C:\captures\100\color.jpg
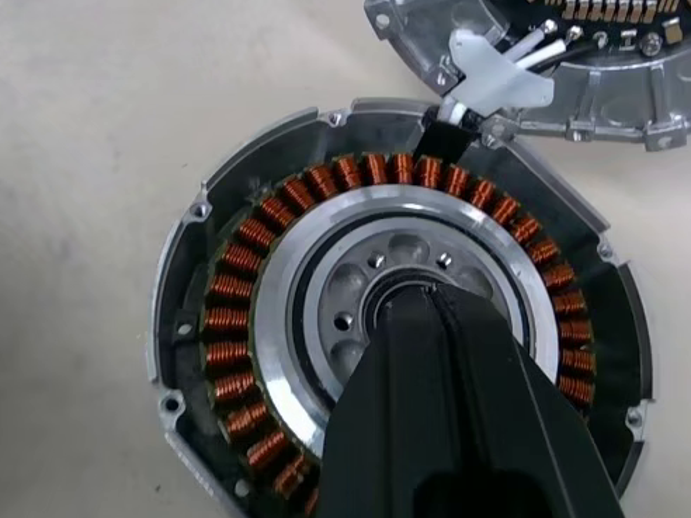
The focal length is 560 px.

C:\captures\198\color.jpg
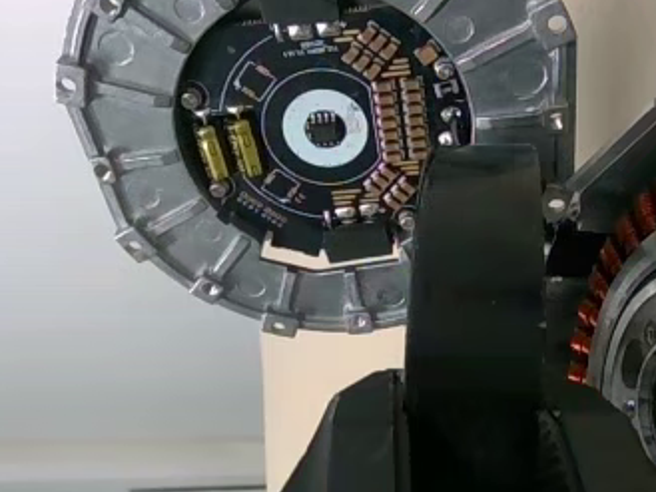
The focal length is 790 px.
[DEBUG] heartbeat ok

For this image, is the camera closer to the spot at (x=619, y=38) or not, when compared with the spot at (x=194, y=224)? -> No
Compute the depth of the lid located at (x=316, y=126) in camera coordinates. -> ~149 mm
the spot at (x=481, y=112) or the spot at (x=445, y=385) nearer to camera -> The spot at (x=445, y=385)
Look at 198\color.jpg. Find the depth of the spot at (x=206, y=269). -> ~164 mm
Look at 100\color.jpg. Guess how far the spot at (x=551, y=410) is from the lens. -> ~64 mm
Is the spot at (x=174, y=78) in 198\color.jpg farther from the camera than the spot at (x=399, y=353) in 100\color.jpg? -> Yes
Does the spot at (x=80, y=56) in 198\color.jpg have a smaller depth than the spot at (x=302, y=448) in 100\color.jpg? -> No
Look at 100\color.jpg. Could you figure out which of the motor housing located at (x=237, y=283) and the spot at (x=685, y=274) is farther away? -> The spot at (x=685, y=274)
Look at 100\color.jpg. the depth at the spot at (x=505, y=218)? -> ~120 mm
